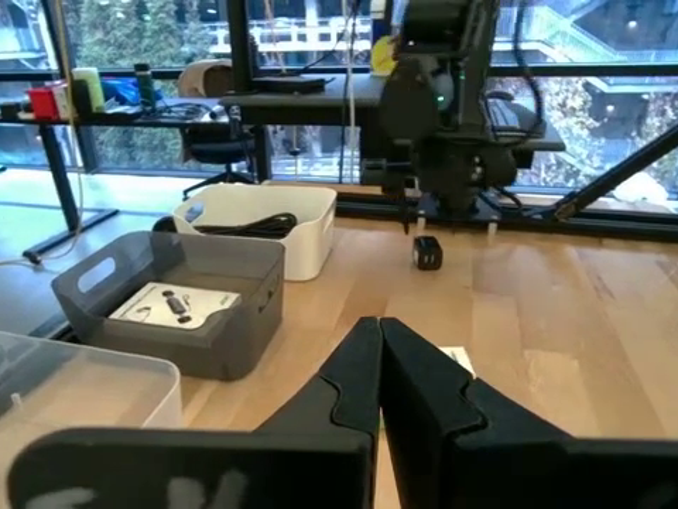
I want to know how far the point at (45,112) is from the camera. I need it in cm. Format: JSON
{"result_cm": 228.0}

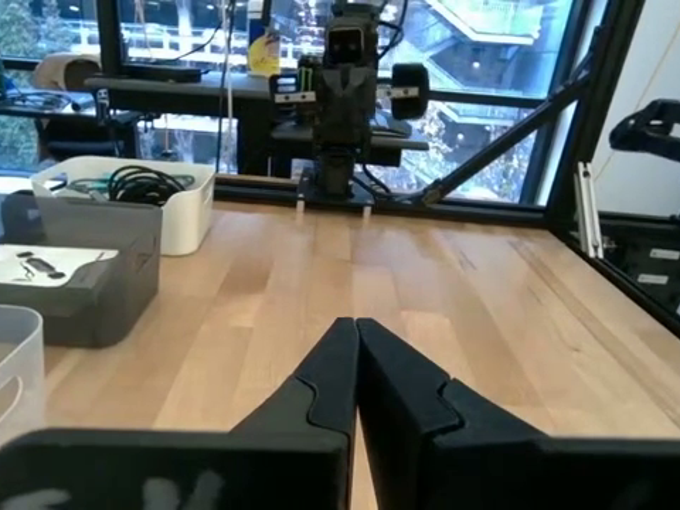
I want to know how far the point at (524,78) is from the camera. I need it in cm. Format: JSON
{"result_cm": 356.1}

